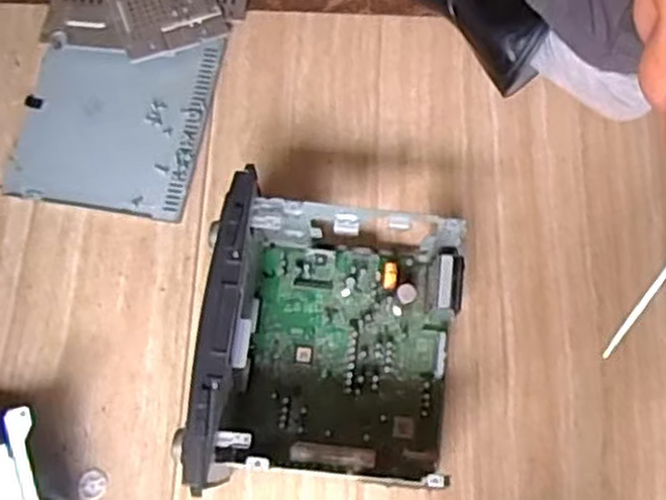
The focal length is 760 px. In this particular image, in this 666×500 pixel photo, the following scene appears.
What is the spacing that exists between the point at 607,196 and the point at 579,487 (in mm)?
242

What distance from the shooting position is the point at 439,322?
0.601 m

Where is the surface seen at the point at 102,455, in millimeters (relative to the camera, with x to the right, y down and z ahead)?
(-177, 157, 602)

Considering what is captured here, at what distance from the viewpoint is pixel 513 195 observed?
25.43 inches

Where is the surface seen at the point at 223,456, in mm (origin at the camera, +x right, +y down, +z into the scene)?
(-69, 131, 493)

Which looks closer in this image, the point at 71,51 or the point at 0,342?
the point at 0,342

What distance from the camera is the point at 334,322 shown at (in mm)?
605

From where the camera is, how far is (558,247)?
63.0 centimetres

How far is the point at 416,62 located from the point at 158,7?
0.778 ft

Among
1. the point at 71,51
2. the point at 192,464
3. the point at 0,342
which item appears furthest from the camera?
the point at 71,51

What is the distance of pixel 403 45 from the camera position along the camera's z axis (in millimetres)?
695

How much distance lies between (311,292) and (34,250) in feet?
0.776

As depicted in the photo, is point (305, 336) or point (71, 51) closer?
point (305, 336)

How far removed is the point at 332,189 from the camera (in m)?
0.656

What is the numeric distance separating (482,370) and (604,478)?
0.122m

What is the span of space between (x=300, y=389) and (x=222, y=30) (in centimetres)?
33.3

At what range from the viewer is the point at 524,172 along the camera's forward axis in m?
0.651

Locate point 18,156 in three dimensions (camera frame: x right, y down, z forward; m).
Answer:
(-0.271, -0.081, 0.677)

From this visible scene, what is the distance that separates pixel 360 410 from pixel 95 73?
37.6 cm

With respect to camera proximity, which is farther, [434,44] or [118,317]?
[434,44]

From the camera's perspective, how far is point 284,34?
700 millimetres

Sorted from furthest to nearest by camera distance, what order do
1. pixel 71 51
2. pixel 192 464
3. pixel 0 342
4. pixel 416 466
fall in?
1. pixel 71 51
2. pixel 0 342
3. pixel 416 466
4. pixel 192 464

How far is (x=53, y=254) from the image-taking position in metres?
0.650
